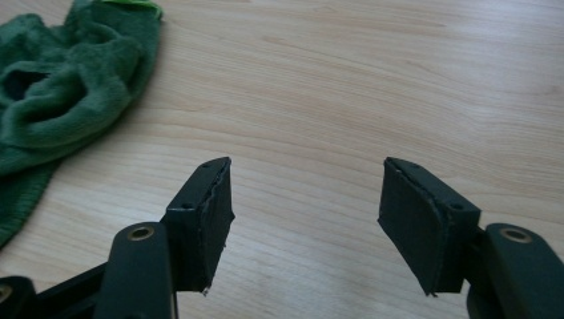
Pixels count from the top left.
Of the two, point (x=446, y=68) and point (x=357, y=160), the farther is point (x=446, y=68).
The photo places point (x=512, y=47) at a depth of 22.0 centimetres.
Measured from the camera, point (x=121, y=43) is 19.2 centimetres away.
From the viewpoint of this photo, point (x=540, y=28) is 23.1 centimetres away.
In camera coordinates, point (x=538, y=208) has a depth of 14.5 centimetres.
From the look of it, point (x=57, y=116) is 17.0 centimetres from the camera.
